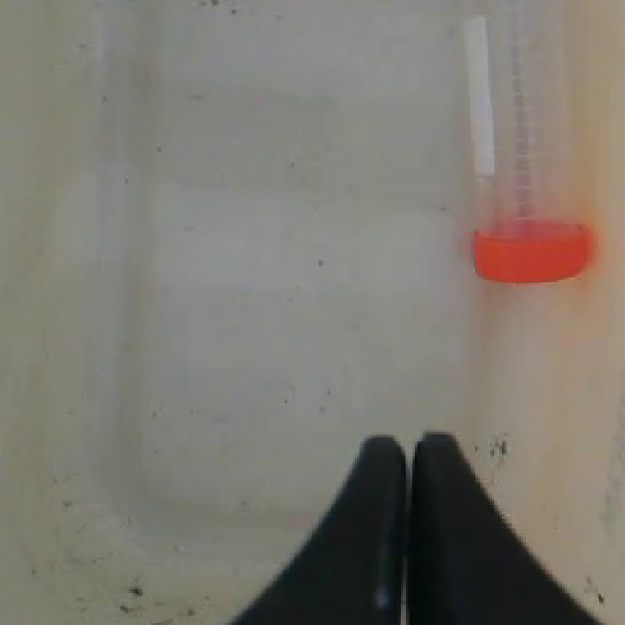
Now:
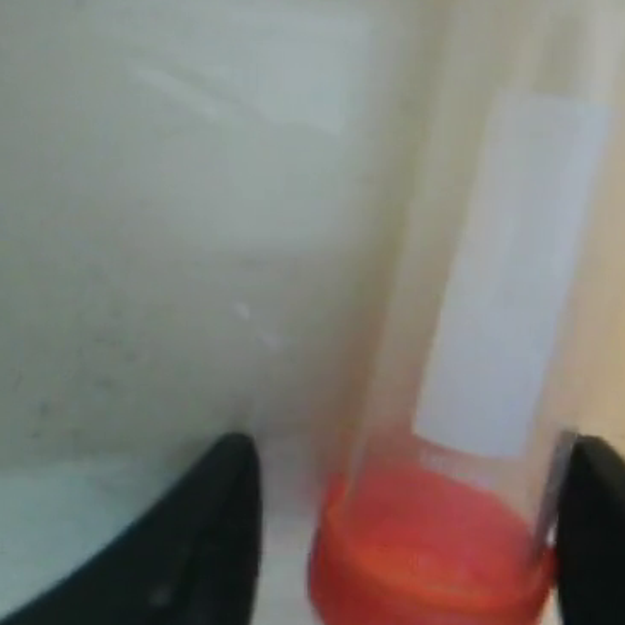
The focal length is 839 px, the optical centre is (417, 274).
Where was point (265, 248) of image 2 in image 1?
[391, 92]
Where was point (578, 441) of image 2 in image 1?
on the gripper
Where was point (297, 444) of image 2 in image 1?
[404, 193]
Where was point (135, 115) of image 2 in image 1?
[342, 31]
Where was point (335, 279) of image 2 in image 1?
[422, 110]
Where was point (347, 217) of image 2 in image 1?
[428, 81]
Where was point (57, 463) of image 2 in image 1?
[302, 183]
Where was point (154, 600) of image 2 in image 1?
on the gripper
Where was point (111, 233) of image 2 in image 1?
[330, 80]
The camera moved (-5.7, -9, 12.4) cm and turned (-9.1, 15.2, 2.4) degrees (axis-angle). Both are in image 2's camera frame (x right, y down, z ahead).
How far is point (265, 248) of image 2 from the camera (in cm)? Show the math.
Match in image 1: (391, 92)
Lens distortion: small
With the camera's turn undone = (391, 92) rotated by (9.1, -15.2, -2.4) degrees = (142, -61)
Disparity in y = -61 - 248 = -309 px
Pixels from centre = -61 - 274 = -335 px
Depth = (focal length × move down - pixels from centre × move ahead) / disparity = (839 × (-9) - (-335) × 12.4) / (-309) = (-7551 - (-4154)) / (-309) = -3397 / (-309) = 11.0 cm
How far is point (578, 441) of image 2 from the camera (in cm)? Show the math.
Match in image 1: it moves with the camera, so can't triangulate
Depth by eye ≈ 11.5 cm
